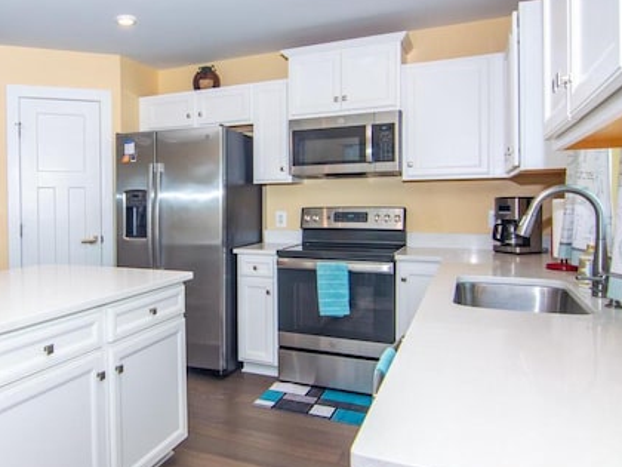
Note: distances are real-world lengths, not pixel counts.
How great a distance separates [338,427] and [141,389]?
3.76 feet

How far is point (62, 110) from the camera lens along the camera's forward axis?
3559 mm

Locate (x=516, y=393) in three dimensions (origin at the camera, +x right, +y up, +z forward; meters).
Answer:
(0.32, -0.26, 0.82)

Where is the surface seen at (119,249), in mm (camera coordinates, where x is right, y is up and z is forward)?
(-1414, -120, 3497)

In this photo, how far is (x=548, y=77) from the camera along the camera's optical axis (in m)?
1.36

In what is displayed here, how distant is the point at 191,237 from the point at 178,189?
13.7 inches

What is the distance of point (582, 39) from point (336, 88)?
7.66 feet

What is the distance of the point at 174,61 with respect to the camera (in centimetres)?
394

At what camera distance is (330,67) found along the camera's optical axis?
10.6ft

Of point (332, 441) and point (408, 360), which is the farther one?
point (332, 441)

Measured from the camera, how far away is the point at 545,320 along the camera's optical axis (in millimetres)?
1359

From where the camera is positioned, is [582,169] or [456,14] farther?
[456,14]

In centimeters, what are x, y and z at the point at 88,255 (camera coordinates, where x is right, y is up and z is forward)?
(-173, -17, 366)

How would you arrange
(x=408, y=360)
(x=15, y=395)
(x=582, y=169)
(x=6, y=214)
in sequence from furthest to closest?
1. (x=6, y=214)
2. (x=582, y=169)
3. (x=15, y=395)
4. (x=408, y=360)

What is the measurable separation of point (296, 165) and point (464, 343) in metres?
2.37

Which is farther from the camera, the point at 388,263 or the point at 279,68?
the point at 279,68

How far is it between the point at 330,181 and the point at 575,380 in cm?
286

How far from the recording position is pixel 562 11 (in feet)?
3.86

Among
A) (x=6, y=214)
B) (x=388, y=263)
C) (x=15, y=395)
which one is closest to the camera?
(x=15, y=395)

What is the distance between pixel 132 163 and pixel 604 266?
2894 millimetres

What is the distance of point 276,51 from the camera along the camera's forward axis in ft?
12.4

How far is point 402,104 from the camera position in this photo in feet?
10.4

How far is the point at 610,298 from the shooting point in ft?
4.85
